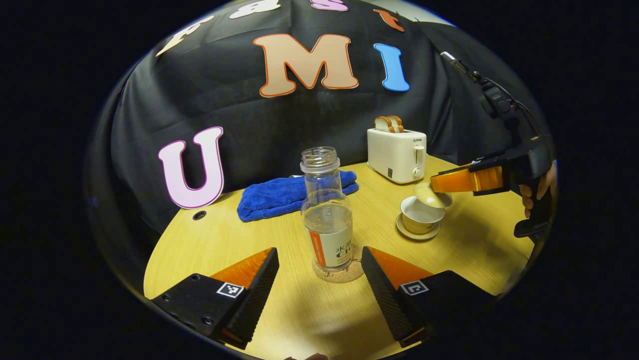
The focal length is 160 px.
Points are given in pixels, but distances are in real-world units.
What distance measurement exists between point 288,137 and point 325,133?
13.1cm

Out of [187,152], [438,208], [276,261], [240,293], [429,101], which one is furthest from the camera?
[429,101]

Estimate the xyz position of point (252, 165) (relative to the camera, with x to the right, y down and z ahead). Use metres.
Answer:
(-0.234, -0.066, 0.521)

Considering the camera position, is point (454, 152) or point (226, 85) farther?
point (454, 152)

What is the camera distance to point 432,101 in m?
0.574

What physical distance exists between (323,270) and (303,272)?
0.033m

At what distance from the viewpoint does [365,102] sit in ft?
1.675

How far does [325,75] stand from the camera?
42.7cm

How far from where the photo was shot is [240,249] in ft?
0.859

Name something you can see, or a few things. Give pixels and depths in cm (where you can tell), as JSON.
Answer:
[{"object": "folded blue towel", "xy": [294, 195], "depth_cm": 40.0}, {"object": "water bottle", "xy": [327, 219]}, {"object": "round cork coaster", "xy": [340, 272], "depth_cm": 19.5}, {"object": "teacup", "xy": [423, 217], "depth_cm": 22.0}, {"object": "wooden table", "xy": [210, 250], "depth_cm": 25.1}, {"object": "white toaster", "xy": [397, 155], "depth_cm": 39.0}]

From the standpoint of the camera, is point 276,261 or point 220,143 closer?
point 276,261

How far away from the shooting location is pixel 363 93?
489 mm

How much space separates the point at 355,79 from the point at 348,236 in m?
0.575

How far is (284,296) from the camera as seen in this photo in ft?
0.543

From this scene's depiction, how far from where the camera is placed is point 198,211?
401 mm

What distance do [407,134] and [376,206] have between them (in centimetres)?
24.2

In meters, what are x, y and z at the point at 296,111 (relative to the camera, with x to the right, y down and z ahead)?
(-0.074, -0.262, 0.472)

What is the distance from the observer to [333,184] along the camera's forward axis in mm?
149
